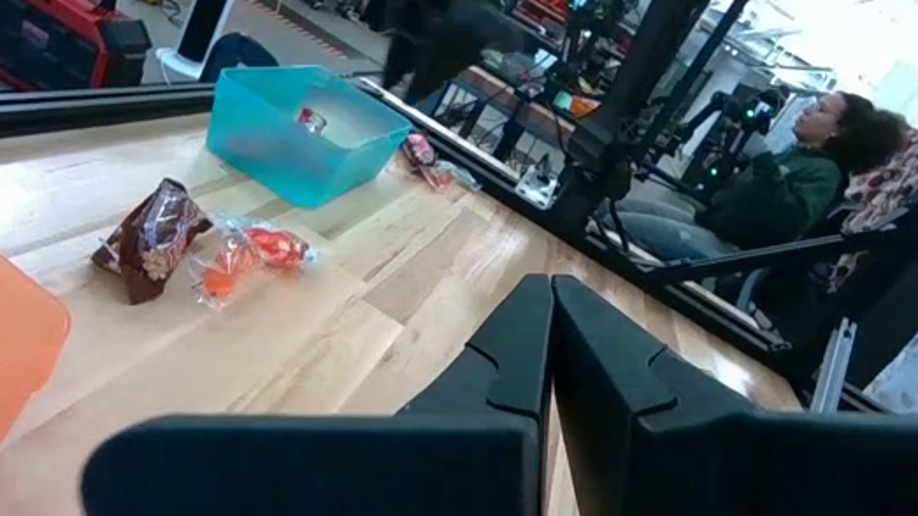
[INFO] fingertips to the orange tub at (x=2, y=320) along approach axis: 6 centimeters
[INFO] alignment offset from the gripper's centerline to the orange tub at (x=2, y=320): left by 17 centimeters, down by 4 centimeters
